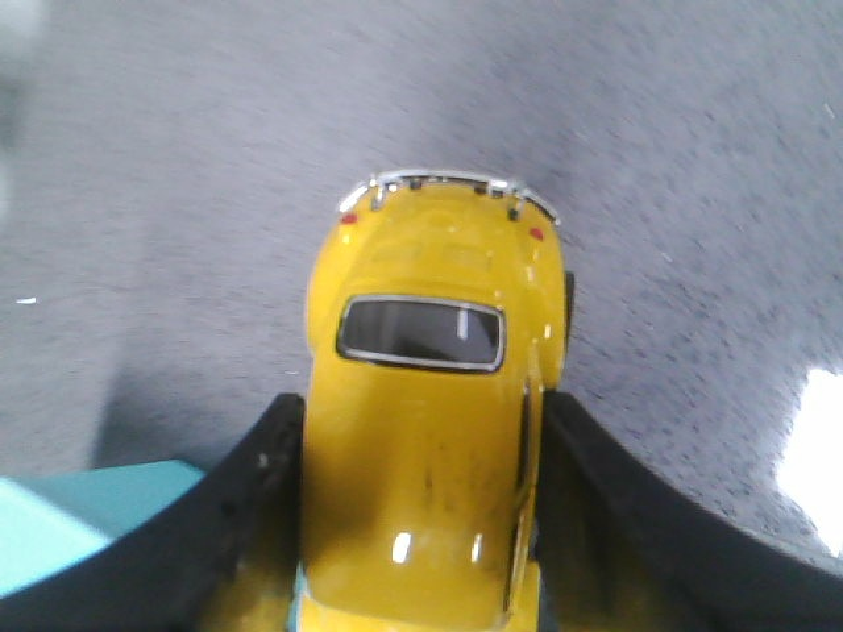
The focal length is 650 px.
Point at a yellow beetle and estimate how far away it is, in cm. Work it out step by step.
Location: (437, 310)
Edges: (308, 399), (540, 406)
Span in the image = √((540 − 308)² + (406 − 399)²) = 232 px
Actual span ≈ 3.6 cm
Depth = focal length × actual span ÷ span in the image = 650 × 3.6 ÷ 232 = 10.1 cm
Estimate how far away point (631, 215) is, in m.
0.277
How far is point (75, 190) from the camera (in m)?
0.383
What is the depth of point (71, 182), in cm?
38.4
